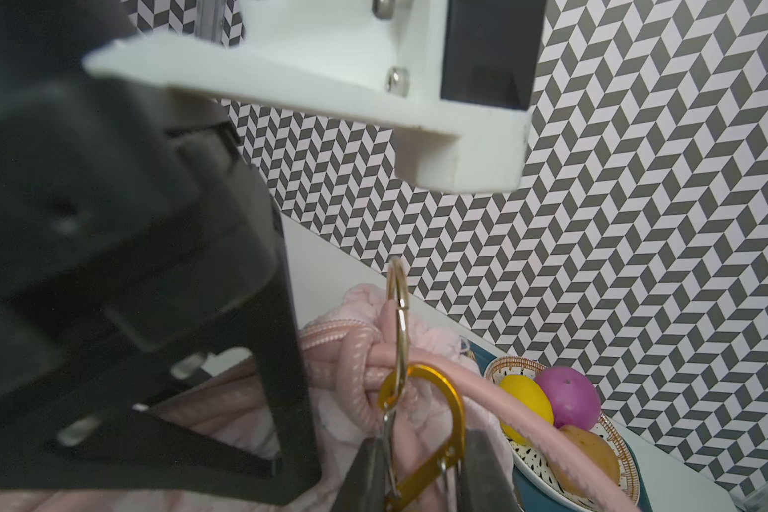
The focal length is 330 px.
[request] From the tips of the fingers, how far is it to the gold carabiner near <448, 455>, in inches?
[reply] 0.6 inches
